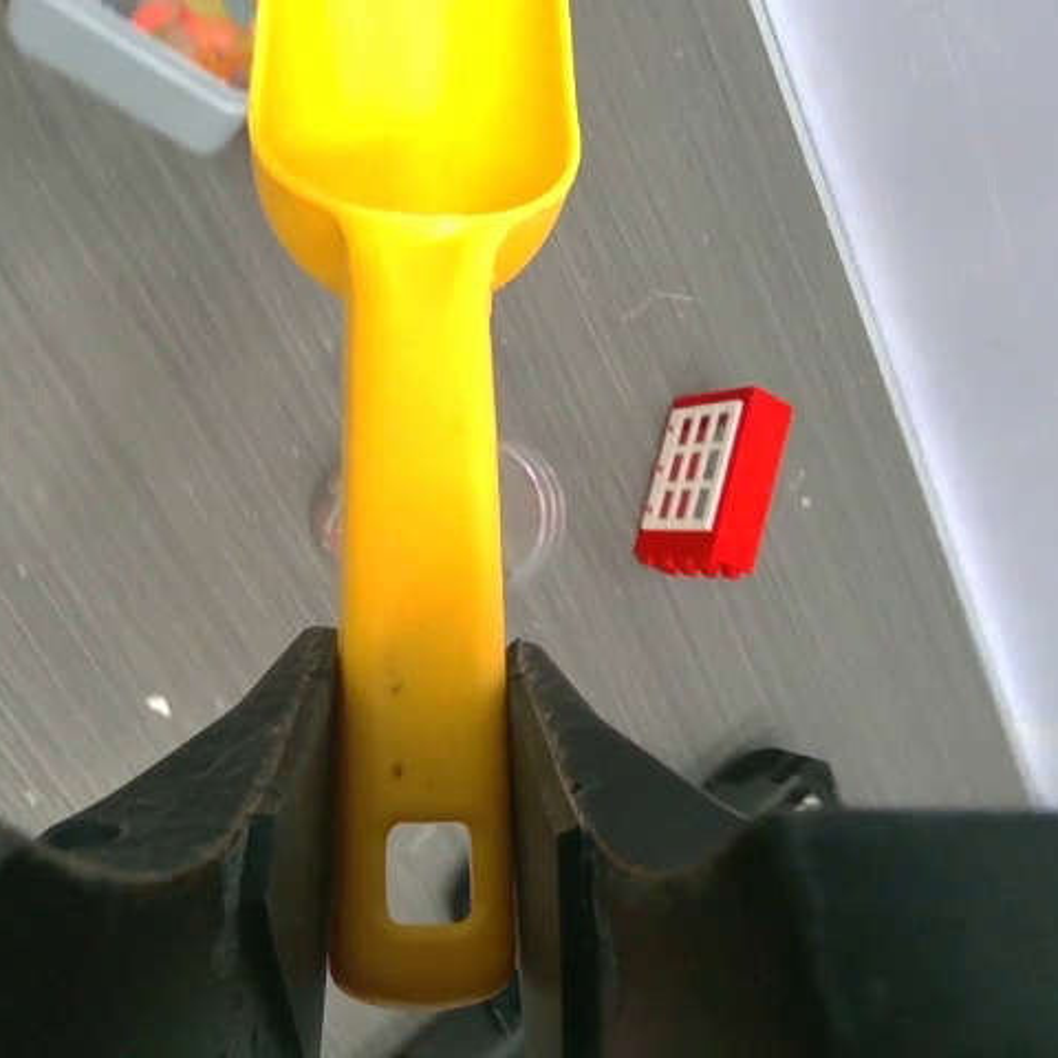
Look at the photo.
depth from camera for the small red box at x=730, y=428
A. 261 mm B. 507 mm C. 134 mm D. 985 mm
B.
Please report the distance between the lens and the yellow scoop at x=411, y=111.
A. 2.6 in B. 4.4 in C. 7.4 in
C.
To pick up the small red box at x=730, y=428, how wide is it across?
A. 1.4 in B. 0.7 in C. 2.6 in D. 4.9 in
C.
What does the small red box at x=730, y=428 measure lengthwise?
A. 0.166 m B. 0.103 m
B.
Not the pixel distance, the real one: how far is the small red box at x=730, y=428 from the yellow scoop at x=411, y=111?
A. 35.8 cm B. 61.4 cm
A.
